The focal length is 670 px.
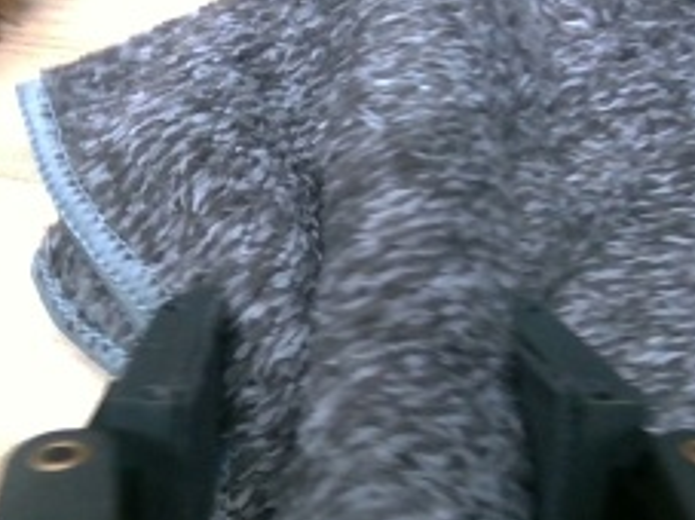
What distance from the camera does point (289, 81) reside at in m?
0.12

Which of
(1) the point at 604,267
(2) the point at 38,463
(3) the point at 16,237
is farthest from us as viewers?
(3) the point at 16,237

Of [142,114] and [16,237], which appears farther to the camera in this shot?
[16,237]

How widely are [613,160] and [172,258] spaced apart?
0.258 feet

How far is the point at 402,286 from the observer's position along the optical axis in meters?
0.08

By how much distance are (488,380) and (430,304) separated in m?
0.01

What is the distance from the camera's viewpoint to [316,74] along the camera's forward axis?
0.376ft

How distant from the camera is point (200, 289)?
9.5 centimetres

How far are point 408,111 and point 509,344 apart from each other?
0.04 m

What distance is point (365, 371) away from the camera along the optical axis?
0.248 ft

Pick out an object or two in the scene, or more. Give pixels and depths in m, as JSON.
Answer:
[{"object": "cloth", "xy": [420, 393], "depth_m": 0.073}]

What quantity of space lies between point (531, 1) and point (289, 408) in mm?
101

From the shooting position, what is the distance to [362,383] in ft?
0.24

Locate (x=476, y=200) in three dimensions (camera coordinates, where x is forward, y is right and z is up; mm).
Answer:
(92, 17, 8)

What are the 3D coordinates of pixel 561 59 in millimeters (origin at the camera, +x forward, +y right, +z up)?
(136, 41, 39)

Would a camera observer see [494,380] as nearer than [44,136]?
Yes

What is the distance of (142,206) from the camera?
10.0cm

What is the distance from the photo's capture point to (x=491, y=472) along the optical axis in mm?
71
